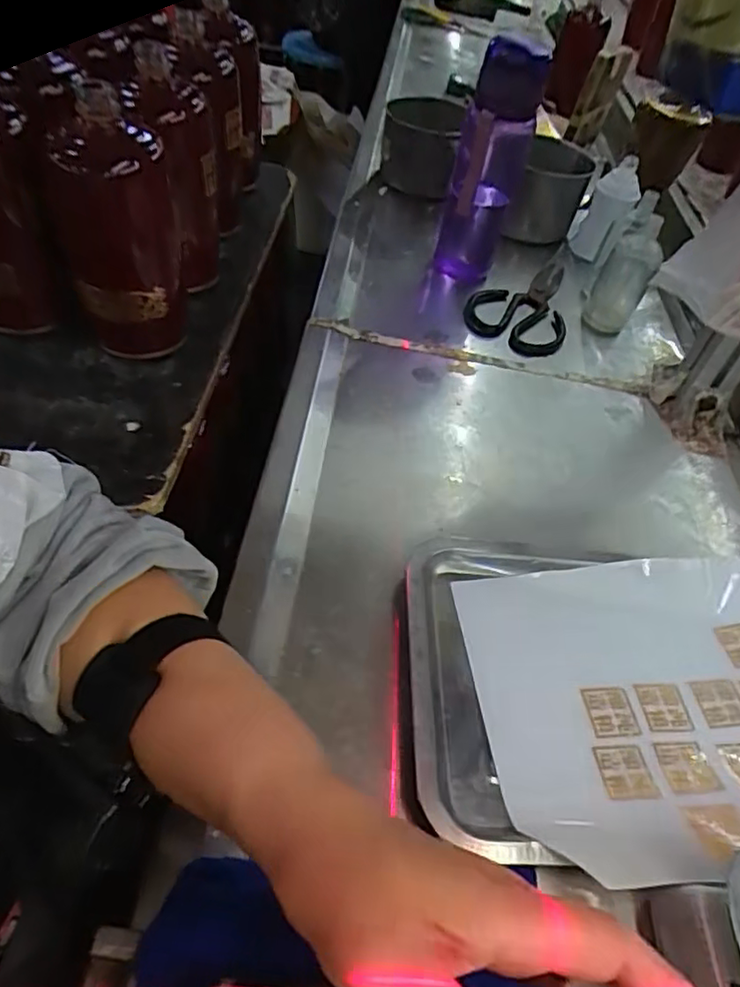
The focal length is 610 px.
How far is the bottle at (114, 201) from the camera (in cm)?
47.6
